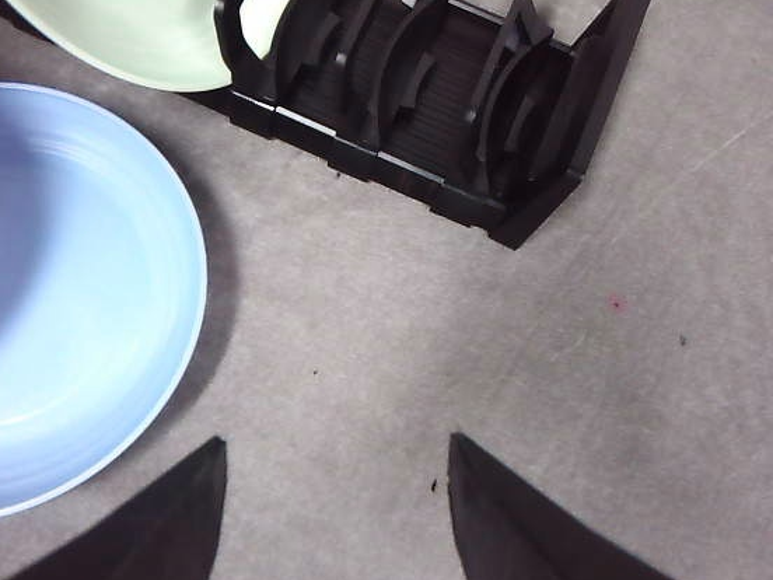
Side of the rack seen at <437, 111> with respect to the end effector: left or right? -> right
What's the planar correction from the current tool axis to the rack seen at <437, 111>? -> right by 5 cm, up by 5 cm
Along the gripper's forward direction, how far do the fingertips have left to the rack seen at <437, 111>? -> 25 cm
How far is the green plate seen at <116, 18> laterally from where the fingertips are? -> left by 10 cm
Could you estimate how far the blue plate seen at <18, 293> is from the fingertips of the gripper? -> 23 cm
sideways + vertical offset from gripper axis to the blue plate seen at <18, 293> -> left by 15 cm, down by 3 cm
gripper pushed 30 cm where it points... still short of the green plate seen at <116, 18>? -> nope
